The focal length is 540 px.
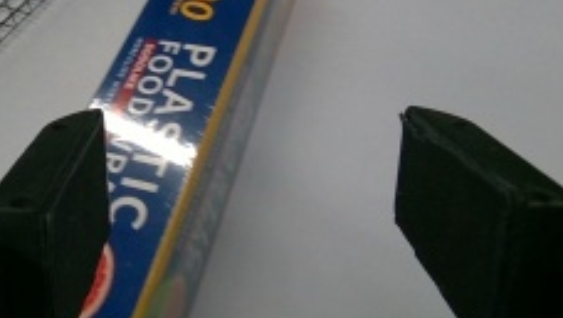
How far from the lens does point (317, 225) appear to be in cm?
23.6

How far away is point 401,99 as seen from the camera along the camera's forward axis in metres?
0.269

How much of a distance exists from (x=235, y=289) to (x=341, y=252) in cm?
4.6

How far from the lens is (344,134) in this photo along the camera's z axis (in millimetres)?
259

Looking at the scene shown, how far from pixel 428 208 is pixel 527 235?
0.022 metres

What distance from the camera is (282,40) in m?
0.291

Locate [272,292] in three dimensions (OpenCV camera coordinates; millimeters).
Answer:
(-4, 53, 221)

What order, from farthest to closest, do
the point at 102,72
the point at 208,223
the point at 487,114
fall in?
the point at 102,72 > the point at 487,114 > the point at 208,223

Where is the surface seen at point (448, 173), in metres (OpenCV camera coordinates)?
(0.025, 0.002, 0.088)

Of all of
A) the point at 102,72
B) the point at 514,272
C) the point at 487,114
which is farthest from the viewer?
the point at 102,72

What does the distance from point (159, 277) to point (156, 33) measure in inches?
4.22

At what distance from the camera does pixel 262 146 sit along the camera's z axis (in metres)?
0.256

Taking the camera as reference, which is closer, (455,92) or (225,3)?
(225,3)

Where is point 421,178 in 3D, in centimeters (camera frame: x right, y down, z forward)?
(2.3, 0.3, 9.7)

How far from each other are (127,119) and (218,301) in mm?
81

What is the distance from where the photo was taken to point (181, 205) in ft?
0.600

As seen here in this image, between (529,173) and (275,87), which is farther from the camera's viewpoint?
(275,87)

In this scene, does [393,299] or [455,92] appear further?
[455,92]

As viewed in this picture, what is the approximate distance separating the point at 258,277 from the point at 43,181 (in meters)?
0.161

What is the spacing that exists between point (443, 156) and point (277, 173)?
6.39 inches

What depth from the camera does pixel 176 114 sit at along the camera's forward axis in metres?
0.201

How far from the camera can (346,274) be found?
0.738 feet

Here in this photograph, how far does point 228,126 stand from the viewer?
218mm
